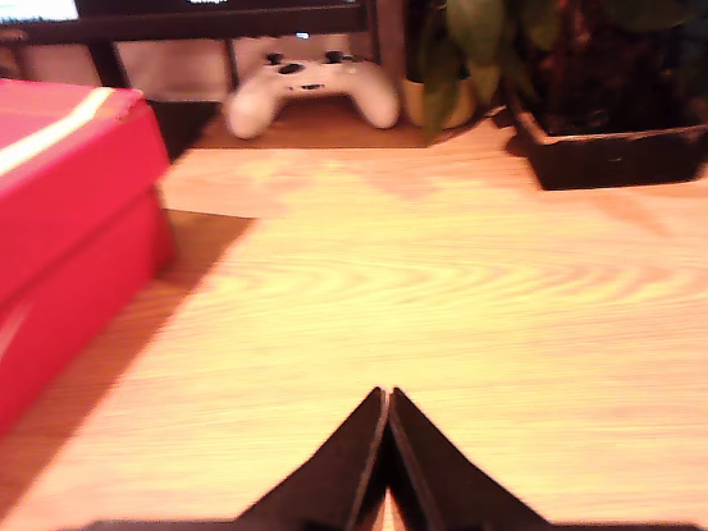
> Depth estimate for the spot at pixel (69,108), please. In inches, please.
I'd say 13.2 inches.
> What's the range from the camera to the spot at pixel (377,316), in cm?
I'd estimate 33.5 centimetres.
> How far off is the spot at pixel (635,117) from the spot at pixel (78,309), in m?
Close to 0.431 metres.
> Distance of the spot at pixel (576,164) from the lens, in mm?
Its depth is about 411 millimetres.
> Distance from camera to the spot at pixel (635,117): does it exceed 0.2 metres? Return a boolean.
true
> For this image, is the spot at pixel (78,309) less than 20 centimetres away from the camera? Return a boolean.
false
